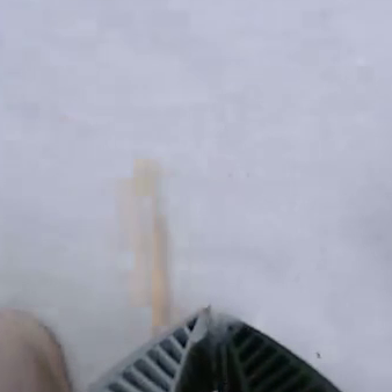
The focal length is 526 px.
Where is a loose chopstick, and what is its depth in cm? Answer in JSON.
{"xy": [150, 246], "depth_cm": 17.2}
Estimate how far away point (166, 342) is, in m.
0.122
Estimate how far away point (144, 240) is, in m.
0.172
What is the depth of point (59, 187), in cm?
16.7
